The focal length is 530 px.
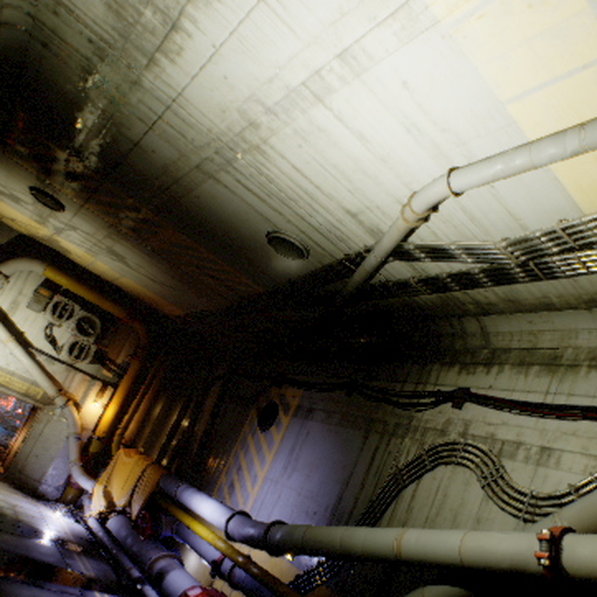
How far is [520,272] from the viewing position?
7.15 m

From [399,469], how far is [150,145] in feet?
21.8

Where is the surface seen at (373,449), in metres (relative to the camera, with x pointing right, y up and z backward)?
(1.43, -2.91, -9.67)

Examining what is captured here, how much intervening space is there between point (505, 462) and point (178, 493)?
7961 mm

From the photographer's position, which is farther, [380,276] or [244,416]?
[244,416]

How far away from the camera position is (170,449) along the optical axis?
56.2 ft

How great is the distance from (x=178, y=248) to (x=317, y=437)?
5294mm

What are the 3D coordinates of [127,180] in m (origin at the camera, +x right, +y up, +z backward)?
(-3.13, 2.05, -10.36)

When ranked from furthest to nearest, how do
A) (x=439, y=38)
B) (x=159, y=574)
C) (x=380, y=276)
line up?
(x=159, y=574)
(x=380, y=276)
(x=439, y=38)

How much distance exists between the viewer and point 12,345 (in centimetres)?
1621

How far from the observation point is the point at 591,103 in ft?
15.7

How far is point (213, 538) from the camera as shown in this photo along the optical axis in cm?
1019

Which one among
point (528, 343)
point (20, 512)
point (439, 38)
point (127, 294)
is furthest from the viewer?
point (127, 294)

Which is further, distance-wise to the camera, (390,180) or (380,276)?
(380,276)

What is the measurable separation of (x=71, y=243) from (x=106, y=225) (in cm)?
339

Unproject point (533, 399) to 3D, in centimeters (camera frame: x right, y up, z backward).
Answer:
(352, -155, -765)

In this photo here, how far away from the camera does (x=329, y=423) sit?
1122 centimetres

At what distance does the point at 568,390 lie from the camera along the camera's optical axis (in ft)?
24.0

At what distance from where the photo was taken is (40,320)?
17252mm

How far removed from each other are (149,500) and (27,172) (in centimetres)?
879

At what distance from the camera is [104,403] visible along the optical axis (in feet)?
57.6

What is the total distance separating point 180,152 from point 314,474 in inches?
257

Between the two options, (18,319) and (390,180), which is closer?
(390,180)
